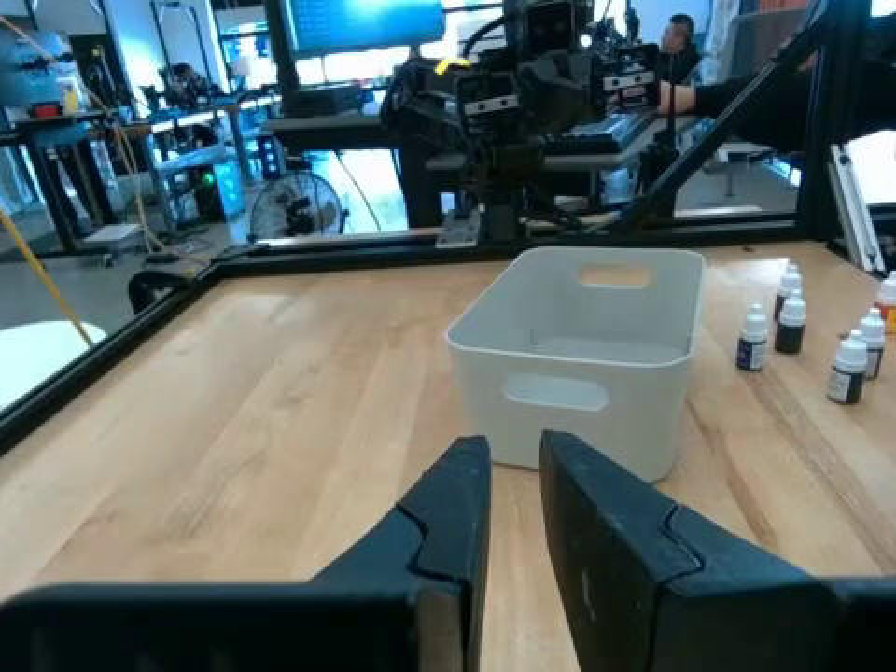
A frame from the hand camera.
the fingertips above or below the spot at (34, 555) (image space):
above
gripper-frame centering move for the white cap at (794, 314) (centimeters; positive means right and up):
25.0, -8.1
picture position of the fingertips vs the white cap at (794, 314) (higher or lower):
lower
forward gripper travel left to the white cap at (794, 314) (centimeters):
34.5
